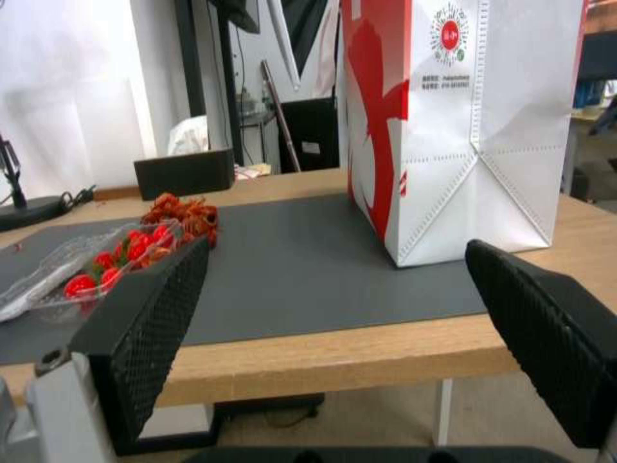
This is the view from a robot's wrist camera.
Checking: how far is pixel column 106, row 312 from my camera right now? 0.078 m
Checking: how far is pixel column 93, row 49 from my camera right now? 0.811 m
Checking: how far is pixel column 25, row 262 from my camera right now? 0.523 m
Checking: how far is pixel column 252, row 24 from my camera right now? 1.427 m
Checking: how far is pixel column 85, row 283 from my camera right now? 0.374 m
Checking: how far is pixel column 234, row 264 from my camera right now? 0.442 m
